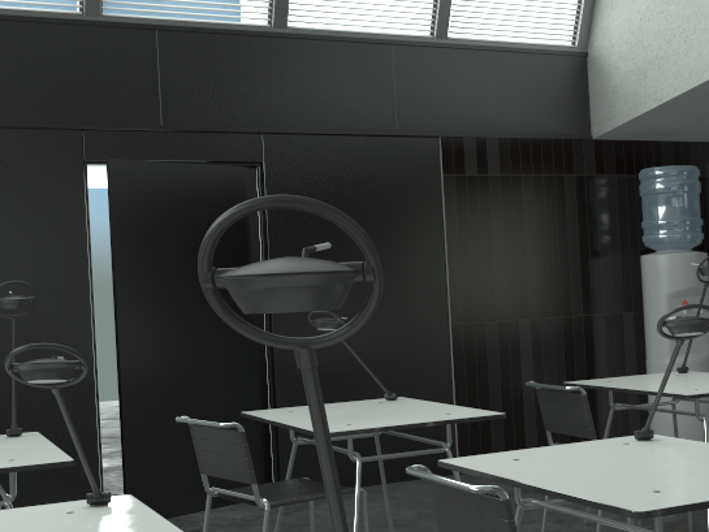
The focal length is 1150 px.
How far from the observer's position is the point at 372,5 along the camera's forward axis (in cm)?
662

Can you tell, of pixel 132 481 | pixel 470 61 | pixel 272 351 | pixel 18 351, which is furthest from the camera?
pixel 470 61

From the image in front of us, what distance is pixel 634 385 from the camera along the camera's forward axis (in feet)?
15.7

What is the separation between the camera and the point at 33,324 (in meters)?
5.85

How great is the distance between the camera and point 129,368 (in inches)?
228

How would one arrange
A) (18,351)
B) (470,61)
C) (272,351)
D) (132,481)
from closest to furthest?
1. (18,351)
2. (132,481)
3. (272,351)
4. (470,61)

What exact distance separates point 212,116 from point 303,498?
280 centimetres

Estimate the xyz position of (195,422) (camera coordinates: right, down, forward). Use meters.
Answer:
(-0.54, 0.53, 3.99)

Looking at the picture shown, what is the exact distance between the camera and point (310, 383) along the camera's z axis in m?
0.98

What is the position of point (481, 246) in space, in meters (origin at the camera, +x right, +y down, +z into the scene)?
(0.76, -0.12, 6.81)

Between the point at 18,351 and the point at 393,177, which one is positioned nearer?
the point at 18,351

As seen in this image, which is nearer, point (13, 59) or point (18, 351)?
point (18, 351)

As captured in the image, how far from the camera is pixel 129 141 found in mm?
6074

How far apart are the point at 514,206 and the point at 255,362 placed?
72.0 inches

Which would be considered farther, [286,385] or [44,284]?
[286,385]

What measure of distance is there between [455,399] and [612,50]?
233 centimetres

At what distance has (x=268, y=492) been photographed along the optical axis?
4154mm

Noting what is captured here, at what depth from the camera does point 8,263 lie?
5822 millimetres

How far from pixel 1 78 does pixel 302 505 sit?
2.61 meters

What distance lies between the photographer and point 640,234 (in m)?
7.25

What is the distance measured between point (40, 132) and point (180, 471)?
1838mm

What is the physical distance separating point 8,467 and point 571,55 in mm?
4781

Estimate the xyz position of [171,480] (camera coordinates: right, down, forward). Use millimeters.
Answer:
(-919, 1085, 5937)
